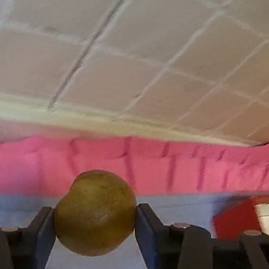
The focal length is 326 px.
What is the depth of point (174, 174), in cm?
35.2
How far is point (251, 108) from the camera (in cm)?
37.4
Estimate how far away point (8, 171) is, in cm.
26.5
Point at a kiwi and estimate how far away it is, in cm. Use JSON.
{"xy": [95, 213], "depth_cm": 13.0}
